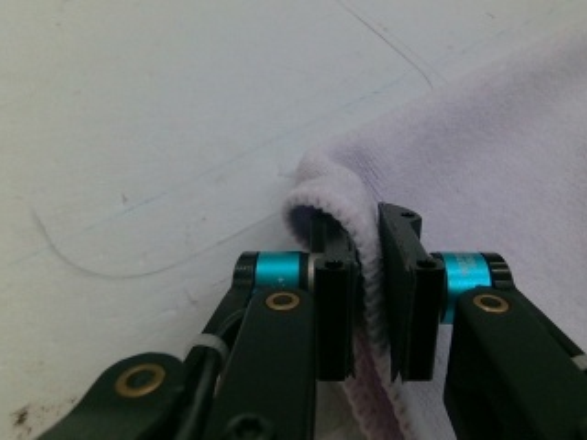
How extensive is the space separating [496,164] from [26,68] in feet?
0.548

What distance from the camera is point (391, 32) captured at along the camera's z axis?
17.0cm

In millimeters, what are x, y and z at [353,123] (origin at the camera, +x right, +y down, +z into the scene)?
(21, -34, 139)

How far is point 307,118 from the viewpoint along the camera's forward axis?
14.0cm

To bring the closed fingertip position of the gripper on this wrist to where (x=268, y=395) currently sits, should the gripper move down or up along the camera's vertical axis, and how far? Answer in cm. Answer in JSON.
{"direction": "down", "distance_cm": 1.6}

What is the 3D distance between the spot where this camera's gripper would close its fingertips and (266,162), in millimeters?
41

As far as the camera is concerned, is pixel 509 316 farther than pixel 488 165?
No

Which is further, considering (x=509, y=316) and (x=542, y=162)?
(x=542, y=162)

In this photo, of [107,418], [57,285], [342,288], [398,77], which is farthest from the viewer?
[398,77]

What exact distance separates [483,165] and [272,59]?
0.089 metres

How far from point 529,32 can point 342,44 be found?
90mm

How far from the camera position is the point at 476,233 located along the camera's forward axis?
105 millimetres

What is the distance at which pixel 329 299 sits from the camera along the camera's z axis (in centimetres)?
7.5

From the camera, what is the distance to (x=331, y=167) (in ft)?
0.357

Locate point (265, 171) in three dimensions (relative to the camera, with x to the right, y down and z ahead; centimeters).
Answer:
(-0.9, -1.5, 12.7)

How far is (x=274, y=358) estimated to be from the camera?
57mm

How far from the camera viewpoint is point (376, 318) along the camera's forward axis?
8.5cm

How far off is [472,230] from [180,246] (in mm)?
81

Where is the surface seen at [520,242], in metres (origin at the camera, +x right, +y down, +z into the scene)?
(0.061, 0.006, 0.103)

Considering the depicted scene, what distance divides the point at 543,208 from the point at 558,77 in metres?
0.074

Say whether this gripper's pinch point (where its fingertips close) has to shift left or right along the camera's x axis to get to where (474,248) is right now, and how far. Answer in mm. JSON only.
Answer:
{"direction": "right", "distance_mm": 29}

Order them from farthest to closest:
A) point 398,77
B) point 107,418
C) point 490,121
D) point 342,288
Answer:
1. point 398,77
2. point 490,121
3. point 342,288
4. point 107,418

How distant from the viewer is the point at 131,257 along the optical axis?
0.111m

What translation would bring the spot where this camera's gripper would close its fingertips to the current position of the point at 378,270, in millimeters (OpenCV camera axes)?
(0, 5, -24)

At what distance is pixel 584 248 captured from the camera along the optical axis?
101mm

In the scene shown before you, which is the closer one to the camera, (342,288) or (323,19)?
(342,288)

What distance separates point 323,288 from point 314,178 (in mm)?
40
